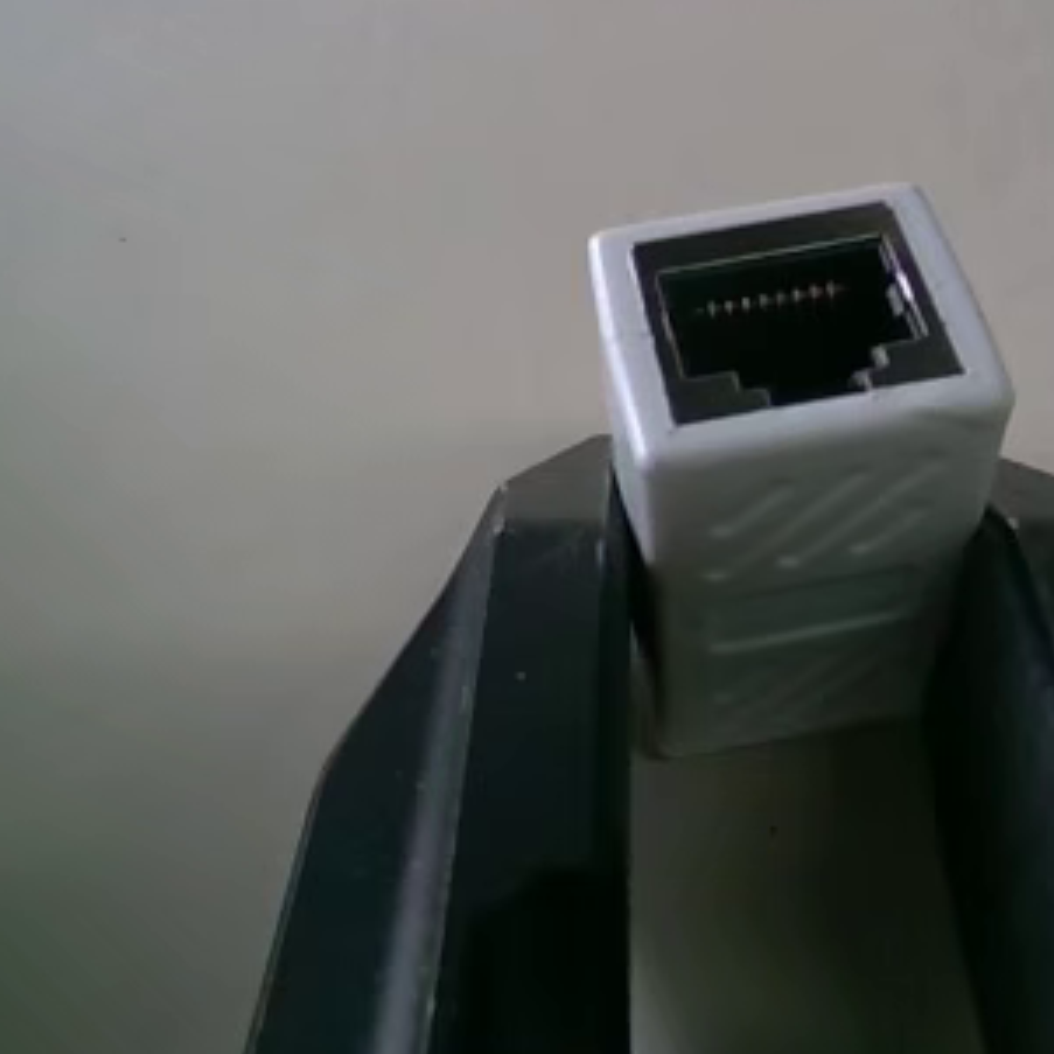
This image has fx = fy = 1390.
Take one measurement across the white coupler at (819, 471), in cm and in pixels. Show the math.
Actual span ≈ 3.4 cm
Endpoints: (783, 206), (854, 723)
Span in pixels = √((854 − 783)² + (723 − 206)²) = 522 px
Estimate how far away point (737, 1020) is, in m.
0.087
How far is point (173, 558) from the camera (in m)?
0.110
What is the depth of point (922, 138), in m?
0.131
